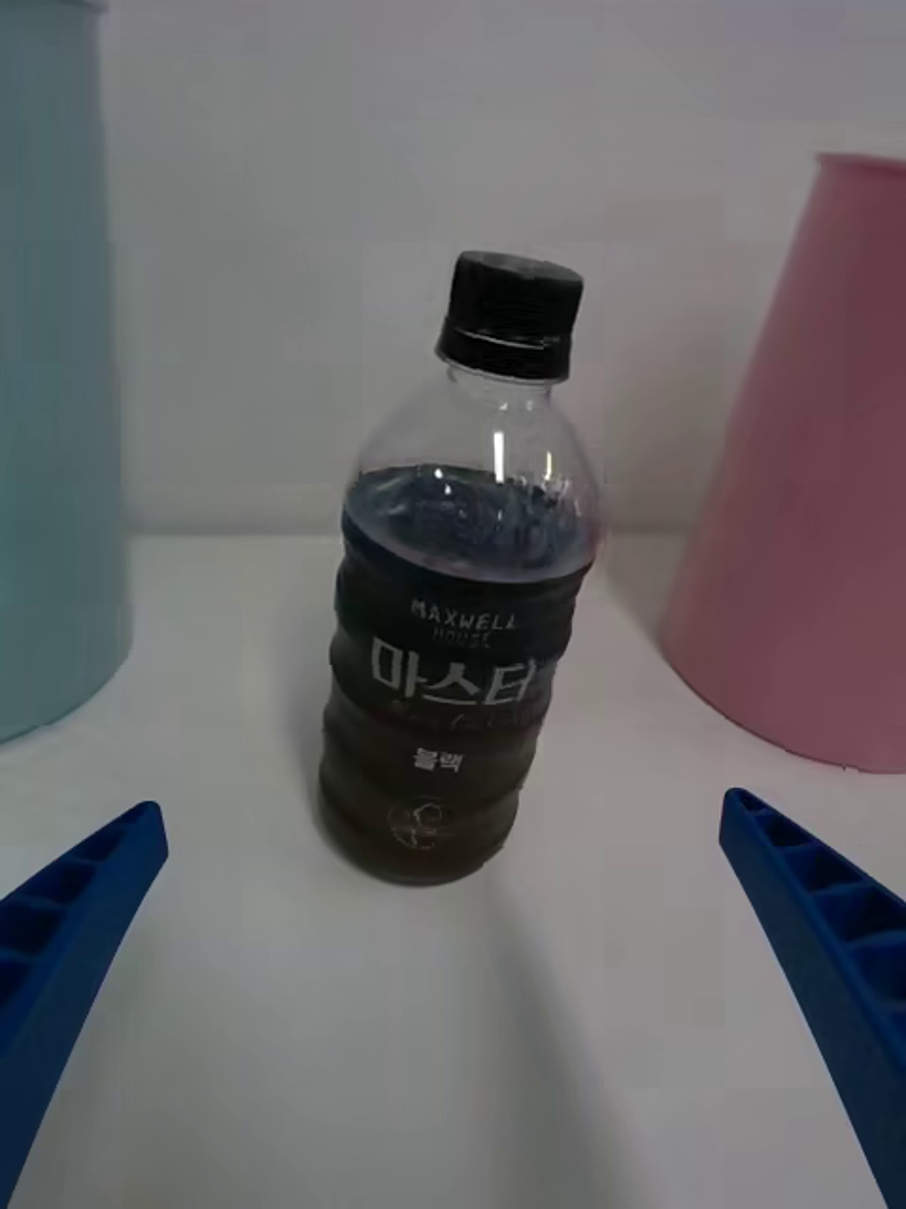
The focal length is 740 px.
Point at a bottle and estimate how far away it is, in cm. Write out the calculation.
Position in the image: (459, 597)
Opposite edges: (343, 533), (574, 603)
Apparent size = √((574 − 343)² + (603 − 533)²) = 241 px
True size ≈ 6.2 cm
Depth = focal length × true size / apparent size = 740 × 6.2 / 241 = 19.0 cm
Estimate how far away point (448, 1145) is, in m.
0.176
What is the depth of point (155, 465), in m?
0.386
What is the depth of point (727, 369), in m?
0.448
